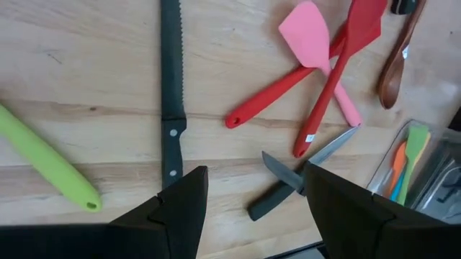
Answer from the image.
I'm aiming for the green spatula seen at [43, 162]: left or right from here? left
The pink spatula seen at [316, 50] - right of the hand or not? yes
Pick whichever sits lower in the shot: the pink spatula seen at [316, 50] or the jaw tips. the jaw tips
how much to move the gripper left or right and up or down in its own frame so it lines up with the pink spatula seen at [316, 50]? right 68 millimeters, up 53 millimeters
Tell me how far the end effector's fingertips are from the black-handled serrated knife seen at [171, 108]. 103 millimeters
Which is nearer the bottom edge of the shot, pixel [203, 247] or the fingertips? pixel [203, 247]
